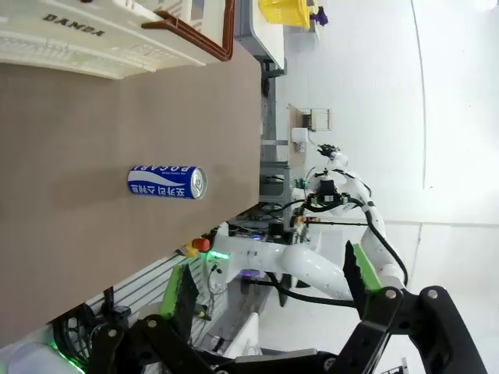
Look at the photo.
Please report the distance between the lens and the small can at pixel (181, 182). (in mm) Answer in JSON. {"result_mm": 425}
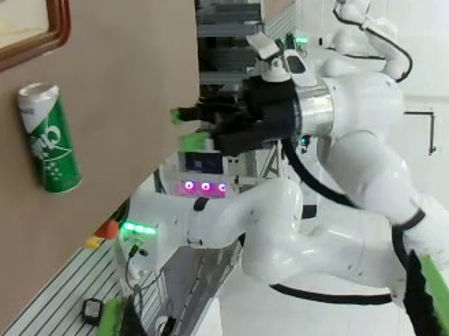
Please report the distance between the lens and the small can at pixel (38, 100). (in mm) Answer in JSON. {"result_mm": 532}
